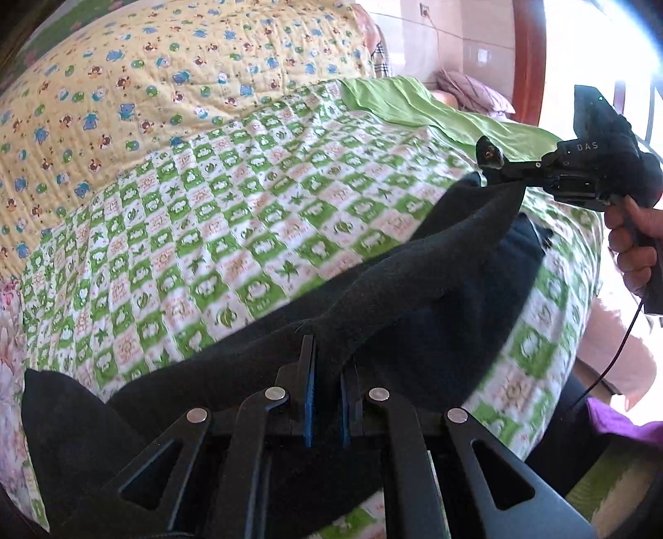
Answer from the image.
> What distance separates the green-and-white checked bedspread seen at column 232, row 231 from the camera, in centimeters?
31.4 centimeters
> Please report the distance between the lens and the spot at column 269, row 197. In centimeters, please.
35.4 centimeters
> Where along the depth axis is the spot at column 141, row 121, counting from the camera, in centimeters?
32.4 centimeters
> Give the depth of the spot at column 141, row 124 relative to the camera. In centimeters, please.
32.8 centimeters
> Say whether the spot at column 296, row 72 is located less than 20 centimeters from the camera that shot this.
no
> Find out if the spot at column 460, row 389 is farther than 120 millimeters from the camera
yes
